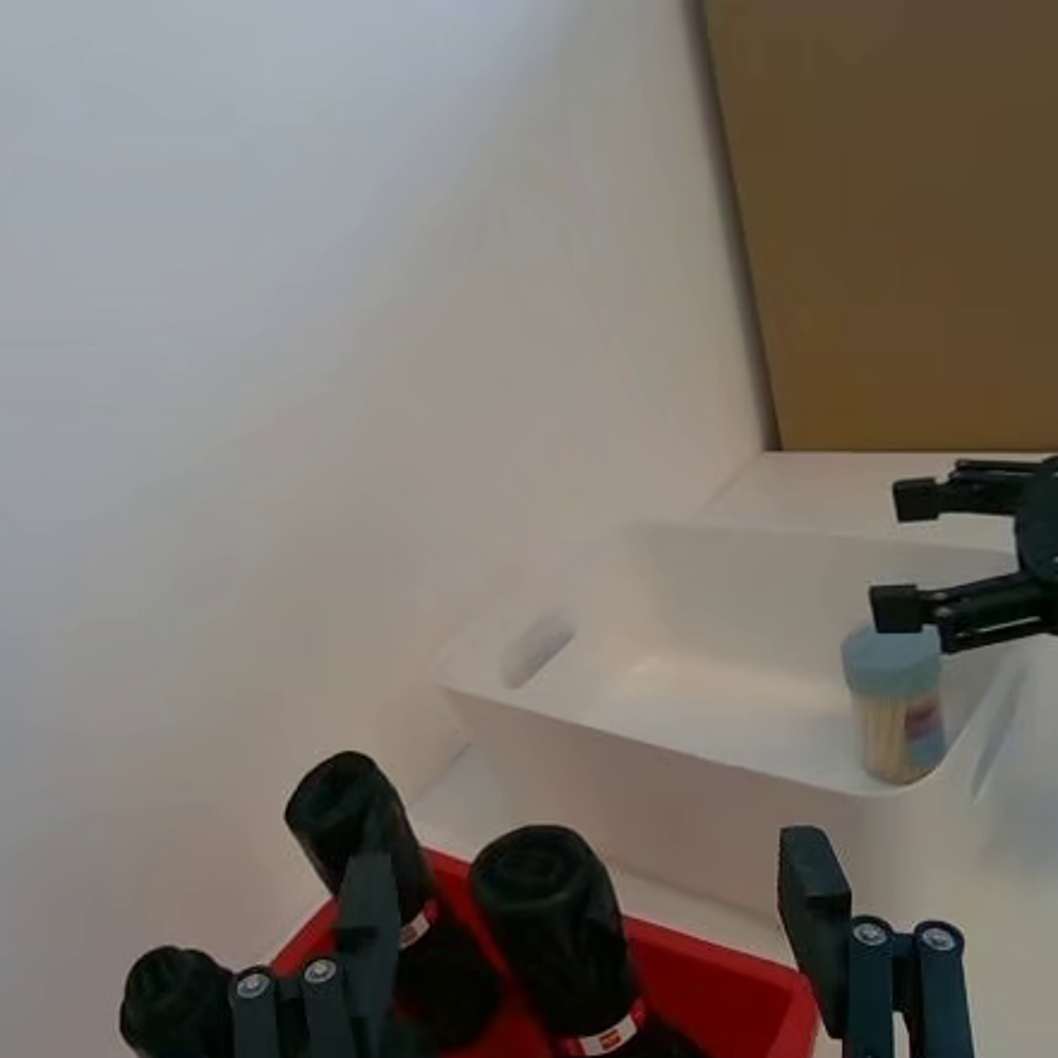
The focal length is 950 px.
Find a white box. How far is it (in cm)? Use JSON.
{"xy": [653, 696], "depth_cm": 65.0}
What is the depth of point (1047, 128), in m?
0.707
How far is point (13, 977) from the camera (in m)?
0.437
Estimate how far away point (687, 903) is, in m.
0.494
